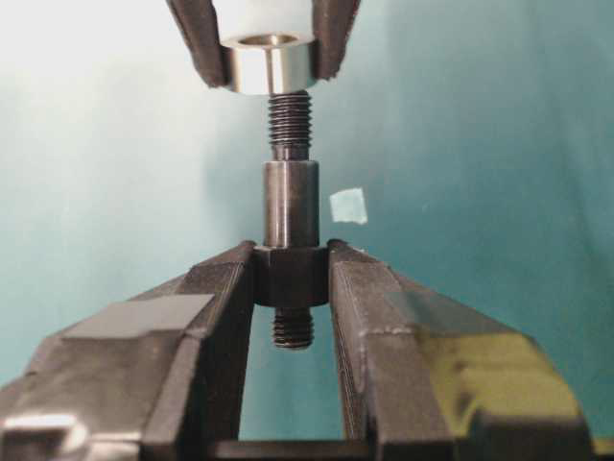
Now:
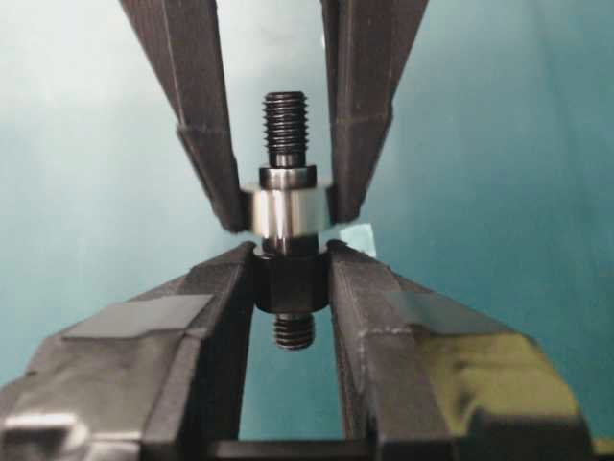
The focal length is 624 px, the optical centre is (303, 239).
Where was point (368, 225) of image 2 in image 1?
[359, 189]
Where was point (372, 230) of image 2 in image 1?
[363, 194]
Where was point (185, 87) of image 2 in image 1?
moved
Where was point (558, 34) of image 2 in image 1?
out of view
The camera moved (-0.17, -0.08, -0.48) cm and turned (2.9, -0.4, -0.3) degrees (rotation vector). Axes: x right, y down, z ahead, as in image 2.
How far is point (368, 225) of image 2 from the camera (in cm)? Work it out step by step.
Match in image 1: (359, 189)
Lens distortion: small
With the camera's turn undone = (359, 189) rotated by (-2.9, 0.4, 0.3) degrees = (363, 221)
Shift in x = 363 − 368 = -5 px, too small to triangulate
Depth ≈ 22.2 cm
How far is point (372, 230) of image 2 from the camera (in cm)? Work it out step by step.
Match in image 1: (363, 194)
Lens distortion: small
With the camera's turn undone = (363, 194) rotated by (-2.9, 0.4, 0.3) degrees = (367, 226)
Shift in x = 367 − 372 = -5 px, too small to triangulate
Depth ≈ 22.2 cm
